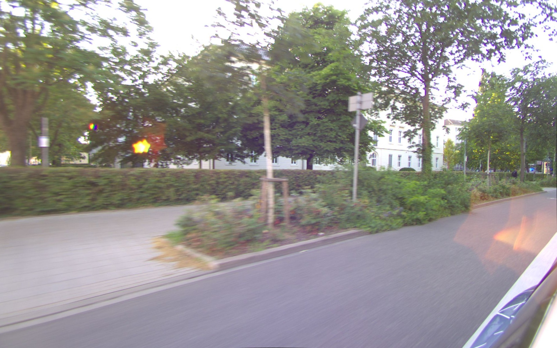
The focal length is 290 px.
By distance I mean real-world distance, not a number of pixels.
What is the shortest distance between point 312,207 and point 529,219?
7629mm

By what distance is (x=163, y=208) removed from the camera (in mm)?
9704

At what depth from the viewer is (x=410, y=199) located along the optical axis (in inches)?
339

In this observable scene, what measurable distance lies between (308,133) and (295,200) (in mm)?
11432

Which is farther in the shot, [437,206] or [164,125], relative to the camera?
[164,125]

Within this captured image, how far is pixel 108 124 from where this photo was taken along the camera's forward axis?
58.5 feet

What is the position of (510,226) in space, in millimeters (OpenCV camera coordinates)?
(6515, 1483, 7976)

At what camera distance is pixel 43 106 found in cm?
1604

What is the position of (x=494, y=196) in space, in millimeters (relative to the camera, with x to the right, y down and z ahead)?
(11979, 1338, 15687)

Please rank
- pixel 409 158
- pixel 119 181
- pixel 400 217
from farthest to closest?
pixel 409 158
pixel 119 181
pixel 400 217

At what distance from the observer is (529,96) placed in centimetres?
2070

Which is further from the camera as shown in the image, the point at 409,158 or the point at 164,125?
the point at 409,158

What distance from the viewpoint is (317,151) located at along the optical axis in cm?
1712

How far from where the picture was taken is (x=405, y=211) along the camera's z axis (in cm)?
830

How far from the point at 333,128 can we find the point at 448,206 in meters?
8.63

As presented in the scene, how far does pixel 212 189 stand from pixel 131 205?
2949 mm

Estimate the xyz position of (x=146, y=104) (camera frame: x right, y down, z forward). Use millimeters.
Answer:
(-7561, -3759, 16963)

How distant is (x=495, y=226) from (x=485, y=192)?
862 centimetres

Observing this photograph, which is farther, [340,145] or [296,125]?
[296,125]

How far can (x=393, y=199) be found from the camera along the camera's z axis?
8.62 m

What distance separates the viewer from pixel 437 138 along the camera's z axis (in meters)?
55.4

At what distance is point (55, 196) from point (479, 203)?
16052 millimetres

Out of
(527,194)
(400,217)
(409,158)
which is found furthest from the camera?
(409,158)
